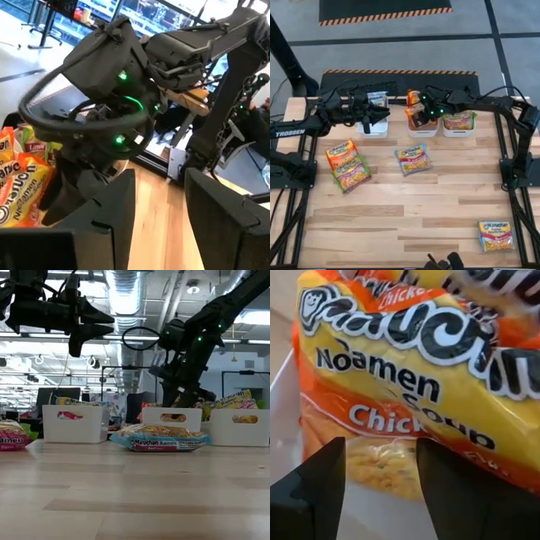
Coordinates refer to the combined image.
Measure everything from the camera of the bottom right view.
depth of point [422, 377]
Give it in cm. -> 7.6 centimeters
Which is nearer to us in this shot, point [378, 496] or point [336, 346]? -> point [336, 346]
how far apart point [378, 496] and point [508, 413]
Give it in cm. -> 12.3 centimeters
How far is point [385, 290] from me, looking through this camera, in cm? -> 9.5 centimeters
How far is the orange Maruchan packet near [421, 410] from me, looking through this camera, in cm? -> 8.2 centimeters
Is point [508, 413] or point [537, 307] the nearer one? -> point [508, 413]
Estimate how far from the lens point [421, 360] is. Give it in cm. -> 7.5 centimeters
